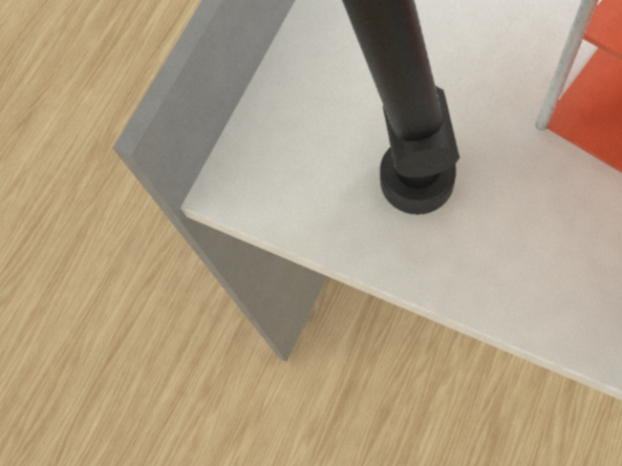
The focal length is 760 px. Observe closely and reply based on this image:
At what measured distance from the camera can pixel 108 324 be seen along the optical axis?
5.897 feet

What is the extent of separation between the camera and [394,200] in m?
0.800

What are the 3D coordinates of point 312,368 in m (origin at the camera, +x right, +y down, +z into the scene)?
(0.005, 0.305, 1.713)

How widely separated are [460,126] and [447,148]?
0.579ft

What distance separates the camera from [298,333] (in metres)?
1.723

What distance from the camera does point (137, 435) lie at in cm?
170.3

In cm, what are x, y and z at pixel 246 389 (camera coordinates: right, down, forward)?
(-14.4, 35.1, 171.2)

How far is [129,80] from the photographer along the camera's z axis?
6.627ft

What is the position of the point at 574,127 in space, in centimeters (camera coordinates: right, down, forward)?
(29.1, -11.6, 82.4)

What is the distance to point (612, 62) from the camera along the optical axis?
84.6cm

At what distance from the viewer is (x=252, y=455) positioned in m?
1.662

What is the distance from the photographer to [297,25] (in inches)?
36.03

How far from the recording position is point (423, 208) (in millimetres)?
797
